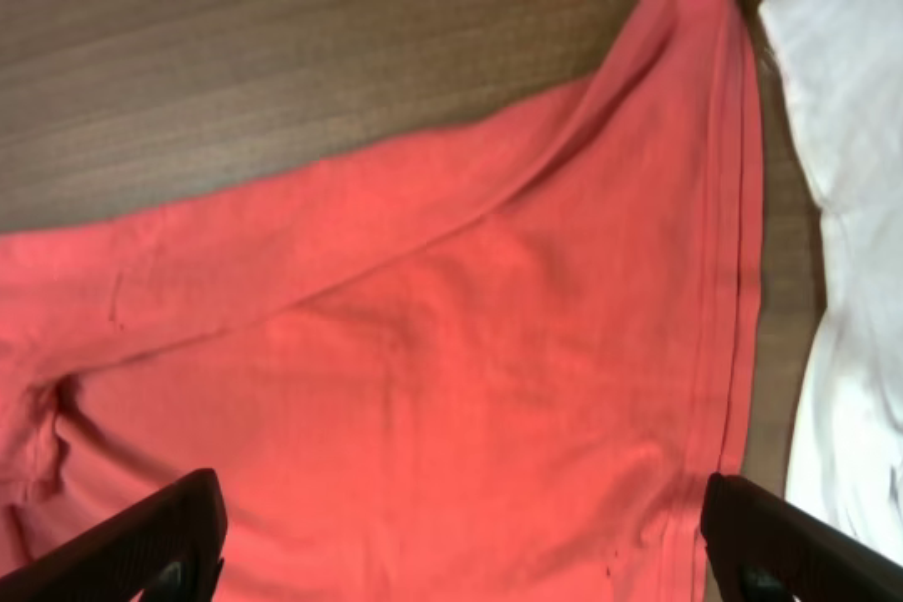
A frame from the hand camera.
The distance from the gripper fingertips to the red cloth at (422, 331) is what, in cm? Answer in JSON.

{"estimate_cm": 18.8}

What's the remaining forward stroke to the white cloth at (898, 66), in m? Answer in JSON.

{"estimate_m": 0.149}

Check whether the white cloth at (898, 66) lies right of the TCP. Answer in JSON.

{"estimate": true}

